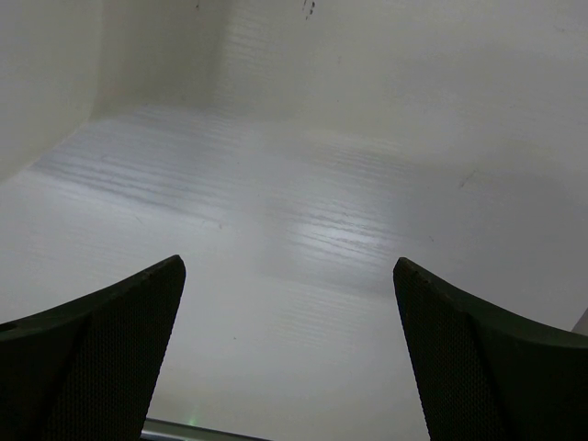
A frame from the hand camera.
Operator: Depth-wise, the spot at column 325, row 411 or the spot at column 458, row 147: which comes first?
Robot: the spot at column 458, row 147
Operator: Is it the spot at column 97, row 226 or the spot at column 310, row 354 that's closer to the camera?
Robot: the spot at column 97, row 226
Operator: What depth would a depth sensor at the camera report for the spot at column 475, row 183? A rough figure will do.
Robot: 21 centimetres
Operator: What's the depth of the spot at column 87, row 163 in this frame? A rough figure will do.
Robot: 22 centimetres
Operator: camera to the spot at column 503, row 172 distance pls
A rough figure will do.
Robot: 21 centimetres
